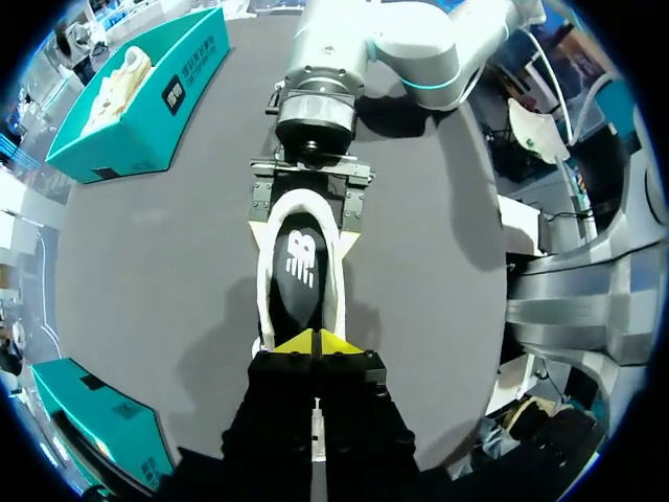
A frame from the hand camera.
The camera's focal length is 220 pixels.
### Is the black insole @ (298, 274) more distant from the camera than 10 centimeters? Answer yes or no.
yes

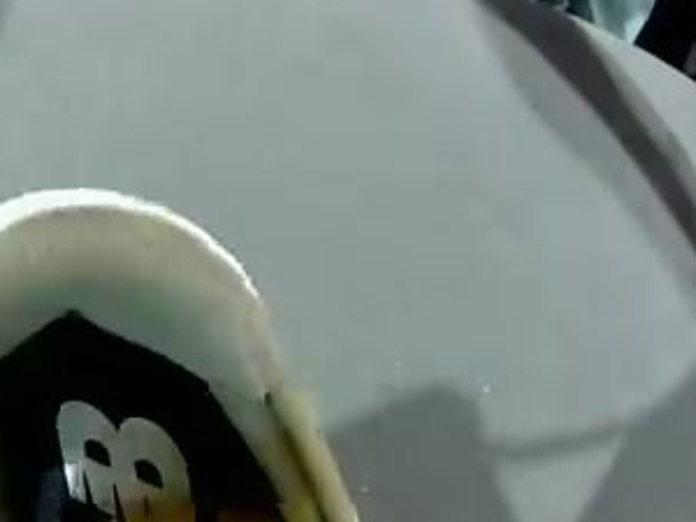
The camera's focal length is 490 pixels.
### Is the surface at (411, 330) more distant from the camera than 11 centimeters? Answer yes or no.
yes

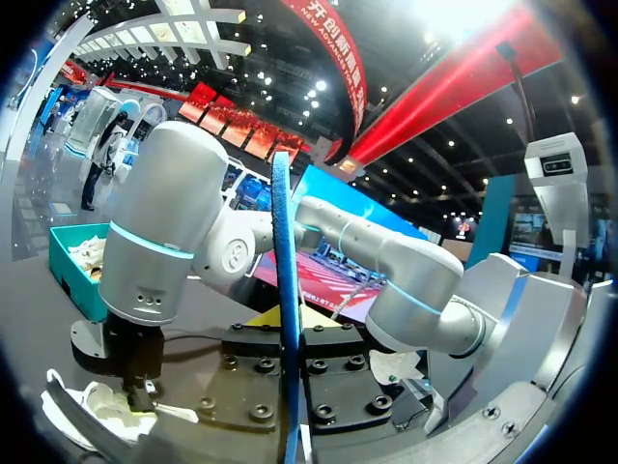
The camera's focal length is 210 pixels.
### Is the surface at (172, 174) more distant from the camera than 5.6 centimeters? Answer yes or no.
yes

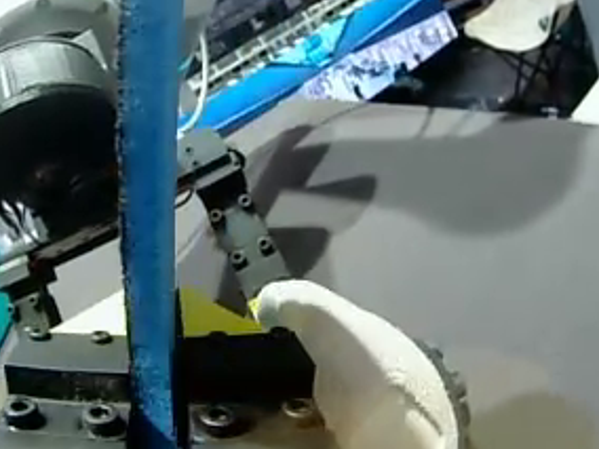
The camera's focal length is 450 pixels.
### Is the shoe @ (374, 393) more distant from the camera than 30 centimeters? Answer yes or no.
no

